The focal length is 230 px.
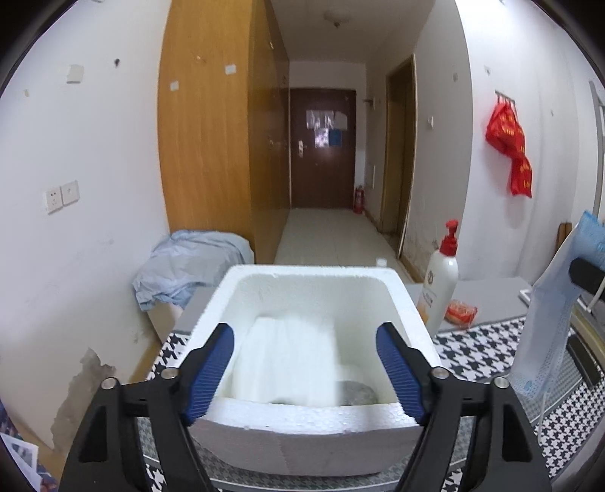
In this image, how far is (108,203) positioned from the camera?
0.77 metres

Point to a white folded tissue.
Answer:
[287,359]

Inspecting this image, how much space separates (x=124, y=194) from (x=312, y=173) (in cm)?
309.7

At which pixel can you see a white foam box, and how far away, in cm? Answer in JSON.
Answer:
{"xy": [313, 420], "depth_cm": 10.1}

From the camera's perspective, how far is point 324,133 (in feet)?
10.70

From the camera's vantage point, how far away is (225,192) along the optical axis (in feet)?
4.10

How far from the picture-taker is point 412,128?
1.72 metres

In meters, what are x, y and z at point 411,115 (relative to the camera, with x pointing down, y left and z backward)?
(-1.396, -1.019, -1.716)

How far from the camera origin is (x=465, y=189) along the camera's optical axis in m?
1.10

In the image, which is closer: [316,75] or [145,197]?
[145,197]

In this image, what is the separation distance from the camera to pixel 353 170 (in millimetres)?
3541

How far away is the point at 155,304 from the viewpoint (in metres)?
0.97

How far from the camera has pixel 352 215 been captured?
3542 millimetres

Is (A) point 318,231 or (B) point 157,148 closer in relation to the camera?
(B) point 157,148

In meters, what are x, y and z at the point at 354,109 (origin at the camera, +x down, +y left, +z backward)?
(-2.426, -0.791, -3.054)

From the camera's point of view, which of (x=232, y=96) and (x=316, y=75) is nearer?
(x=232, y=96)

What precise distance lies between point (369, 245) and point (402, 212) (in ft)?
1.72

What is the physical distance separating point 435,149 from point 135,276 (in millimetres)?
2117

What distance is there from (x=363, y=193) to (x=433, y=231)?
7.259ft
